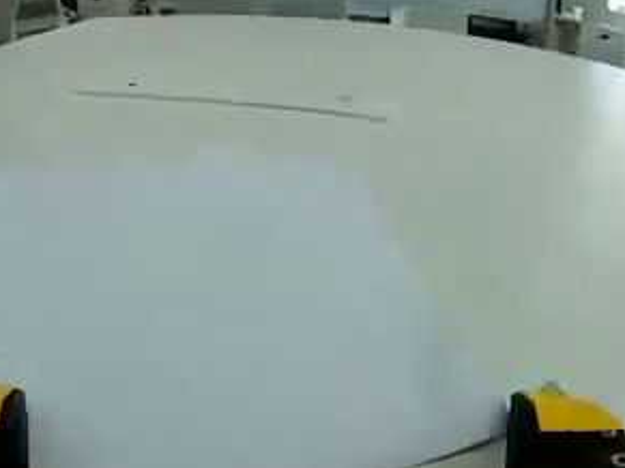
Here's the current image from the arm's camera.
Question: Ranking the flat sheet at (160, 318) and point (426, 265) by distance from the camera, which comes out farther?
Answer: point (426, 265)

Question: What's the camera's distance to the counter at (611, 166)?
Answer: 29.3 cm

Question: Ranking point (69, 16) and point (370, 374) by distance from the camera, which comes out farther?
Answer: point (69, 16)

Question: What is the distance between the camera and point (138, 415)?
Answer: 11.5 cm

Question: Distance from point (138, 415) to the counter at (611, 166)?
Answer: 34.7 cm

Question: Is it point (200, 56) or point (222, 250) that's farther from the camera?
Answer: point (200, 56)

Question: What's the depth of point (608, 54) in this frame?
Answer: 240.7 cm

